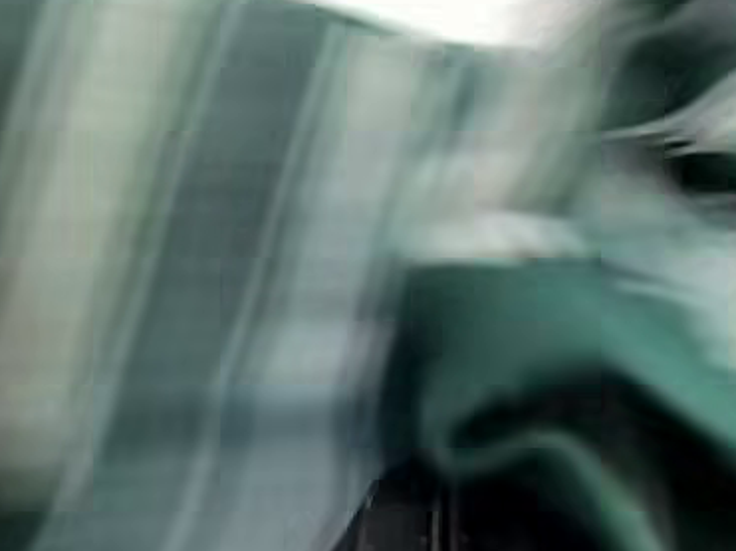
Prompt: So how far is the spot at (250,66) from the spot at (246,2)? Use inches. Digits only.
Response: 0.8

Prompt: Estimate depth: the spot at (375,534). Use inches. Digits only.
Response: 2.5

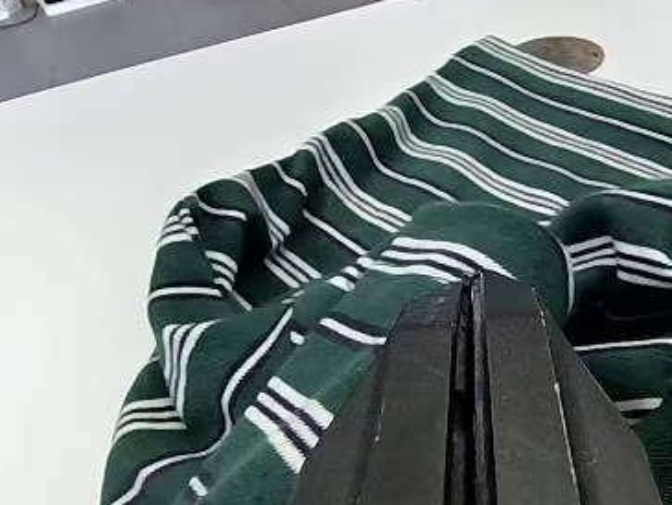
Prompt: So how far is the spot at (407,19) from the spot at (245,70)? Use inches. Digits only.
Response: 4.0

Prompt: Estimate depth: the spot at (291,284). Use inches. Digits only.
Response: 7.5

